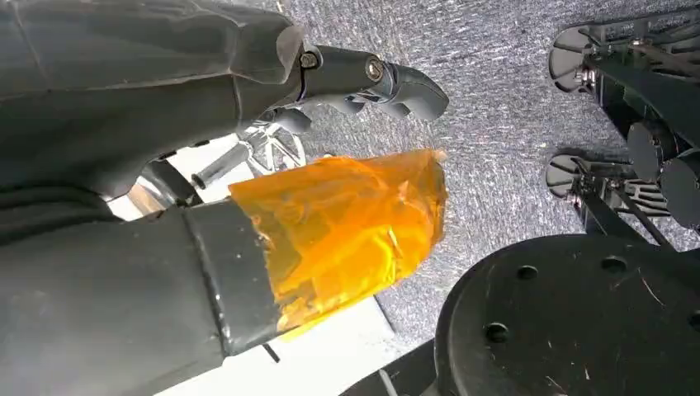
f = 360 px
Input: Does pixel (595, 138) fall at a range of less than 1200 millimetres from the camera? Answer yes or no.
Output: Yes
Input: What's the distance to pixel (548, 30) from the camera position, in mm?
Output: Close to 535 millimetres.
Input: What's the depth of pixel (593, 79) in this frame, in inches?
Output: The depth is 17.8 inches.
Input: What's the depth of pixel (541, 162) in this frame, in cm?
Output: 66.3 centimetres or so.
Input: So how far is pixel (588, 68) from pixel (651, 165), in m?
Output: Roughly 0.238 metres in a straight line.
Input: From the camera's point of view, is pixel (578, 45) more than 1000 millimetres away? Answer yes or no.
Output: No
